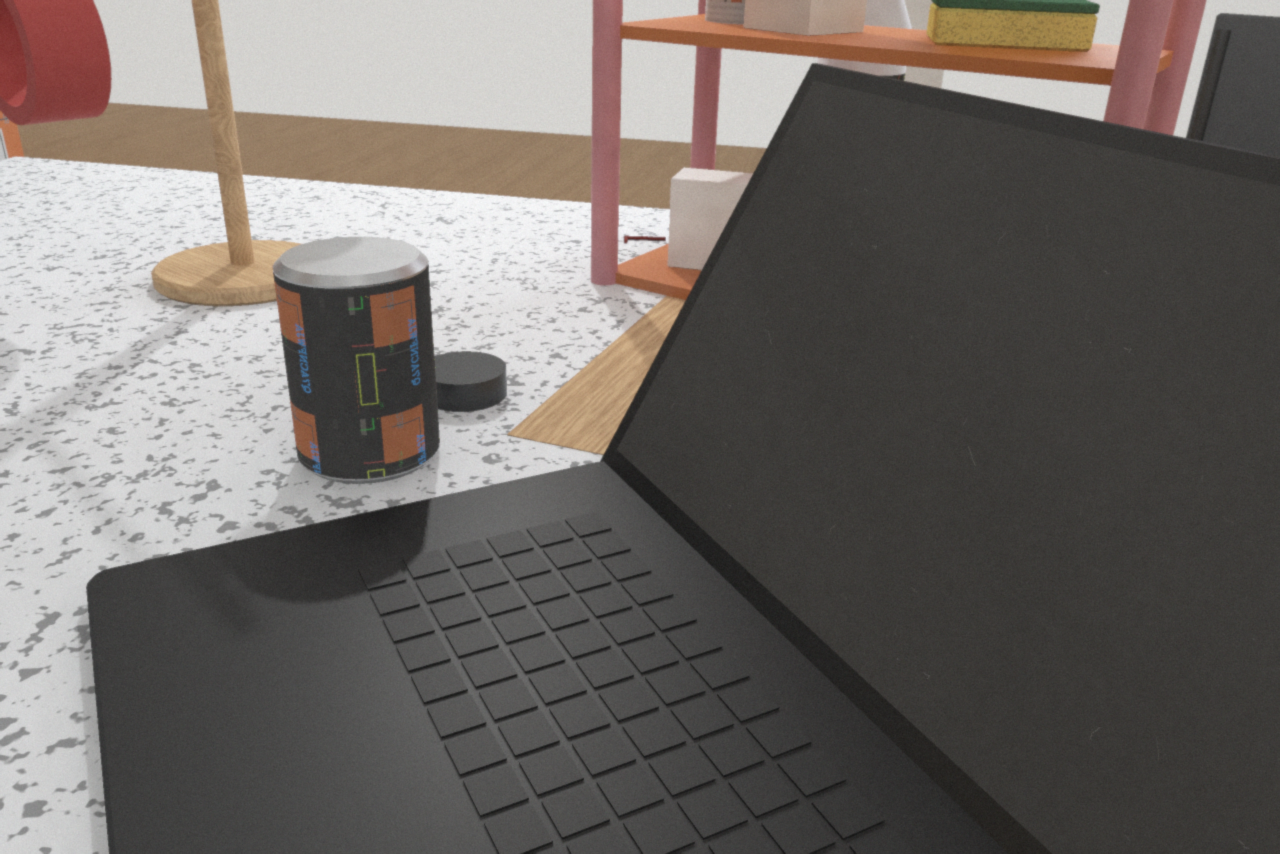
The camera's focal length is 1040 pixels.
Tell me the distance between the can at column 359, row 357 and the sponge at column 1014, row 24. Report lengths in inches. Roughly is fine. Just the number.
18
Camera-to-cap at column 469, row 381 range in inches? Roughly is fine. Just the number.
24
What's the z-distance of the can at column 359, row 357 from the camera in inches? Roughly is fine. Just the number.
19
